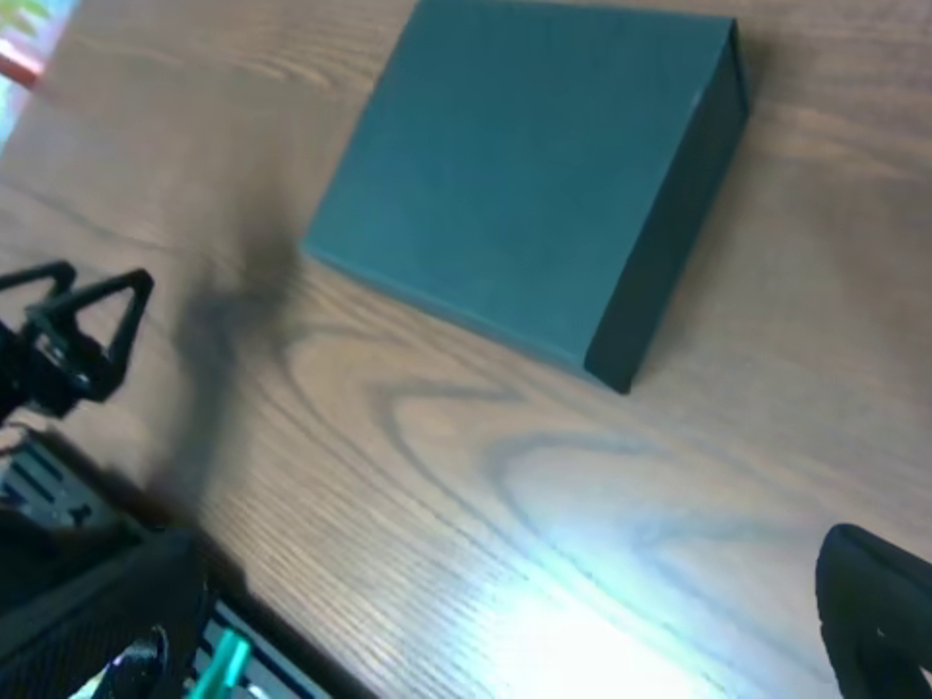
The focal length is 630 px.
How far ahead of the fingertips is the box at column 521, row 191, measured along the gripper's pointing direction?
0.26 meters
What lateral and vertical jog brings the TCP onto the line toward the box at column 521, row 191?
right by 0.01 meters / up by 0.01 meters
